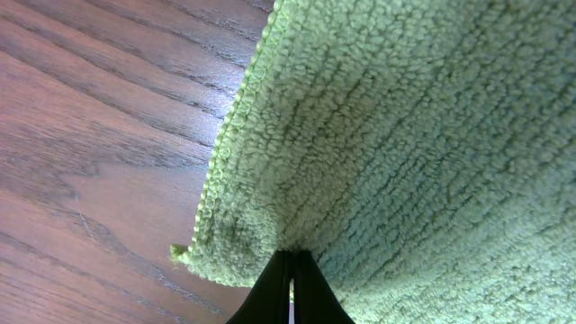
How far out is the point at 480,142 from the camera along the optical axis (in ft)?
0.215

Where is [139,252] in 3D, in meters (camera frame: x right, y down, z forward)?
(-0.055, 0.033, 0.105)

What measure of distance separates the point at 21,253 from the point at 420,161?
0.152 metres

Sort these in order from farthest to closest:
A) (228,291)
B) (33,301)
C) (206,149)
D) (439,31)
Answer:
1. (33,301)
2. (228,291)
3. (206,149)
4. (439,31)

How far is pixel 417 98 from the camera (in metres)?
0.064

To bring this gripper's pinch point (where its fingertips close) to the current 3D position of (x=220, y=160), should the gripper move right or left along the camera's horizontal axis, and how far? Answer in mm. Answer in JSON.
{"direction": "left", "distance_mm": 17}

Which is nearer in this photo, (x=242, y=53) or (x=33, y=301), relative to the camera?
(x=242, y=53)

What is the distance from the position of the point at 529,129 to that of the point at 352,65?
41 mm

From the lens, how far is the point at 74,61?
7.6cm

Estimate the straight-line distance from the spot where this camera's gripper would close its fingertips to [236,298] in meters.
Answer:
0.029

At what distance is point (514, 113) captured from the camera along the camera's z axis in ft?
0.203

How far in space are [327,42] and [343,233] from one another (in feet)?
0.163

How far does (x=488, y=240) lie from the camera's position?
7.4cm

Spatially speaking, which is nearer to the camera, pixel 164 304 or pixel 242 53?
pixel 242 53

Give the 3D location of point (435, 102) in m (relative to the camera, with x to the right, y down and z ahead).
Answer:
(0.032, -0.013, 0.064)

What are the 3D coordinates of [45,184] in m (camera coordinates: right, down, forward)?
(-0.082, 0.007, 0.097)

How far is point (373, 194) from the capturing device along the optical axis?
0.248 ft

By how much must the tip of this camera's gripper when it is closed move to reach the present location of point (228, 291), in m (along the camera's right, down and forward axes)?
(-0.022, 0.014, 0.012)

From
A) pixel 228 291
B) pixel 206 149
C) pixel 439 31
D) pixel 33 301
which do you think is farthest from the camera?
pixel 33 301

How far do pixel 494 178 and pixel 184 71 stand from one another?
79 millimetres

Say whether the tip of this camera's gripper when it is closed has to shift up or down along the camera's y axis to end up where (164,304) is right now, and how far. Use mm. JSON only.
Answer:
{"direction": "down", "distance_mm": 24}

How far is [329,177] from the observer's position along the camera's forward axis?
0.248 feet

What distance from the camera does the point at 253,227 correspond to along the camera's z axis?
0.084m

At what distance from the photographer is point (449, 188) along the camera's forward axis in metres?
0.071

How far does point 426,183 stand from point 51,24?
0.331 feet

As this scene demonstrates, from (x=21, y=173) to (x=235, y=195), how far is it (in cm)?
7.7
